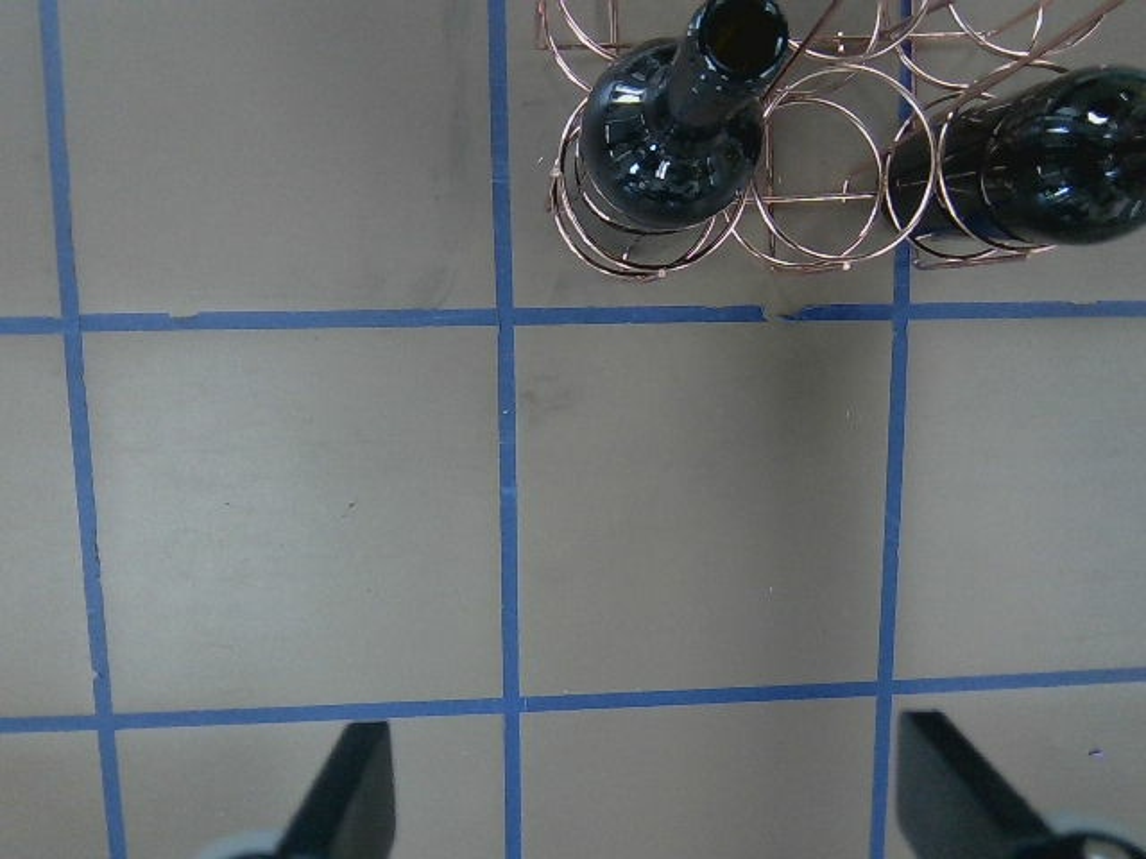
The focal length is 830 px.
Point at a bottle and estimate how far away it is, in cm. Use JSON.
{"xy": [670, 120], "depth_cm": 28.1}
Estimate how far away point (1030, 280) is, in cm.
49.7
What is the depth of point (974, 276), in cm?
49.5
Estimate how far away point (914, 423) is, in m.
0.504
